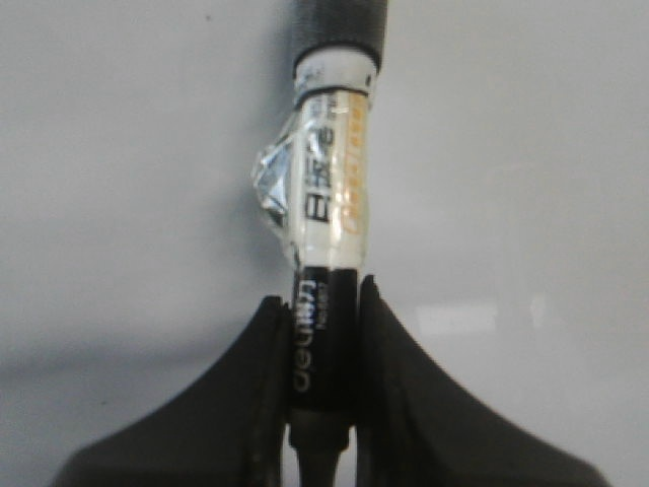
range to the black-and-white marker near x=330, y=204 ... 0.109 m
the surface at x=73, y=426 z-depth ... 0.189 m
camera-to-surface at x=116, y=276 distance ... 0.165 m
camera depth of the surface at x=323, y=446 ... 0.102 m
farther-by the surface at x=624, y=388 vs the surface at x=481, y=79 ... 0.051 m
